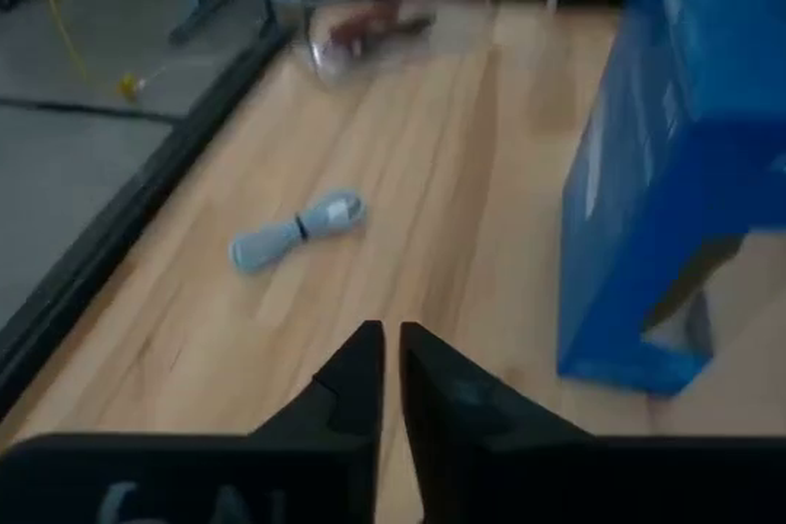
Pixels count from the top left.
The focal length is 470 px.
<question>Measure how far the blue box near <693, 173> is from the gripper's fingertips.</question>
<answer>12.6 centimeters</answer>
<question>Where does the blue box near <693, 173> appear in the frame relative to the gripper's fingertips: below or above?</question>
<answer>above</answer>
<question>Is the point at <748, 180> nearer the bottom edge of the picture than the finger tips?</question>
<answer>no</answer>
